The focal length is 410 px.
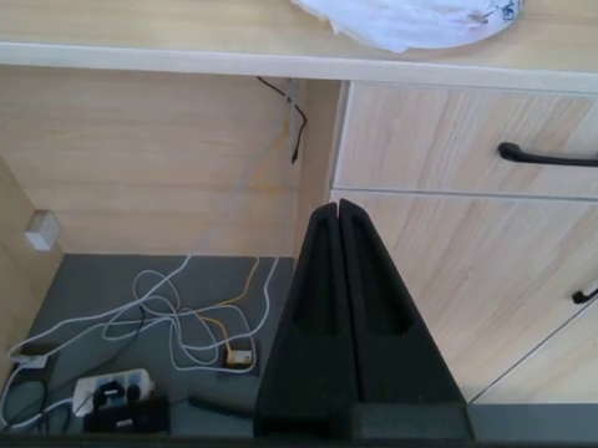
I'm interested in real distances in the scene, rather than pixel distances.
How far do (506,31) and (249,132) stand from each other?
0.652 metres

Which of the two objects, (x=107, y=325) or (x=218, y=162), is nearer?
(x=218, y=162)

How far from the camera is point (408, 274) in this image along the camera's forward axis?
557mm

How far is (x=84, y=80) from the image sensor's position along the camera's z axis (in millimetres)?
861

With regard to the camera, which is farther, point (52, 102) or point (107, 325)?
point (107, 325)

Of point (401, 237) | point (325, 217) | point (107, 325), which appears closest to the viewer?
point (325, 217)

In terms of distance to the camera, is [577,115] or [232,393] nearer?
[577,115]

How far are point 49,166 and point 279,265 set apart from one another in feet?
2.206

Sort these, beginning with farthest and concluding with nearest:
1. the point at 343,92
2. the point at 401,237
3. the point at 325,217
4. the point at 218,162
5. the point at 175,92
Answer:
1. the point at 218,162
2. the point at 175,92
3. the point at 401,237
4. the point at 343,92
5. the point at 325,217

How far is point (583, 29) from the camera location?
0.392 m

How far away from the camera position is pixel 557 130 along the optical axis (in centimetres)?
38.5

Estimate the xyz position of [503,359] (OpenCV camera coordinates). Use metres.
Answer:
(0.392, 0.259, 0.775)

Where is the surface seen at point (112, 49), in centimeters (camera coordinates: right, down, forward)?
(-13.6, -12.9, 30.9)

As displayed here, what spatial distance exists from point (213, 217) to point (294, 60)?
2.901 feet

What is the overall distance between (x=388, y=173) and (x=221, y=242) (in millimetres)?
893

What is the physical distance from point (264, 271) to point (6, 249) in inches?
26.22

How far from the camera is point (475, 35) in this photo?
1.124 feet

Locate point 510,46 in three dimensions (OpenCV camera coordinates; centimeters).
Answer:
(18.6, -15.6, 36.1)

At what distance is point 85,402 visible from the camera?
1.002 metres

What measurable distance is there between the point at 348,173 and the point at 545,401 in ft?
3.075

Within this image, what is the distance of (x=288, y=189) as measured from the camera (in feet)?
3.577

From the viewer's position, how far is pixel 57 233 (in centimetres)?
117.6

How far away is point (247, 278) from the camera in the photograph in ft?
4.136
